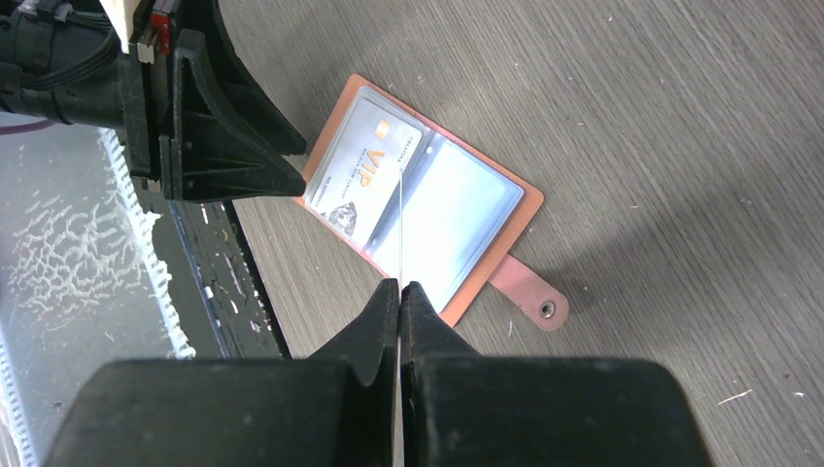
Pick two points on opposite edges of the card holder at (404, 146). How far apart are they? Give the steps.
Actual size ≈ 20.2 cm
Edge pixels: (317, 142), (568, 305)
Size in pixels = √((568 - 317)² + (305 - 142)²) = 299 px
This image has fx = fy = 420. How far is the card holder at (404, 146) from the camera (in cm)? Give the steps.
Distance from the camera = focal length · actual size / size in pixels = 420 · 20.2 / 299 = 28.4 cm
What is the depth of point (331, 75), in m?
0.310
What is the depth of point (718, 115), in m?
0.205
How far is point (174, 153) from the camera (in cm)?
22.6
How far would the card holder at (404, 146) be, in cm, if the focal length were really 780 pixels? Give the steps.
Distance from the camera = focal length · actual size / size in pixels = 780 · 20.2 / 299 = 52.7 cm
